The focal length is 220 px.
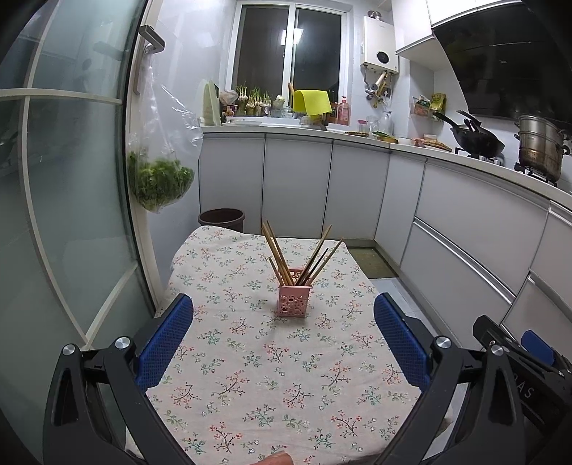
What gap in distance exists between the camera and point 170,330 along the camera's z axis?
0.084 meters

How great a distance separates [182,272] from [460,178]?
3.487 feet

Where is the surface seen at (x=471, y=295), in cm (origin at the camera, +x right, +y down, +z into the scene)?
(70.7, 23.7, 60.2)

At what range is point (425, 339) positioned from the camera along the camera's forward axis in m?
0.070

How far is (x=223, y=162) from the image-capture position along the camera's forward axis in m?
1.207

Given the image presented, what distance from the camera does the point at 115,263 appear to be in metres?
0.351

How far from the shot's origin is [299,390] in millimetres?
325

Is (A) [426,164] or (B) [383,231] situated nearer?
(A) [426,164]

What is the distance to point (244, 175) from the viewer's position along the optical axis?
1249 mm

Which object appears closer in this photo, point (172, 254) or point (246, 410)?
point (246, 410)

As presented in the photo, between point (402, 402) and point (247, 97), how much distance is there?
6.366 feet

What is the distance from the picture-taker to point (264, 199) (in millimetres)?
1318

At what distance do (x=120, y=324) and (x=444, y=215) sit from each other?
3.808 ft

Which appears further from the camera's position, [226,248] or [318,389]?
[226,248]

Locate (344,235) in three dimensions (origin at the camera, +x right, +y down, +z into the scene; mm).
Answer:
(392, 21, 1467)

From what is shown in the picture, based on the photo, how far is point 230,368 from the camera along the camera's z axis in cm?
35.6

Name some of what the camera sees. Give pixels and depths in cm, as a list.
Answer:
- floral tablecloth (249,377): 34.2 cm

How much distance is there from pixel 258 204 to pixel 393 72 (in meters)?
1.580
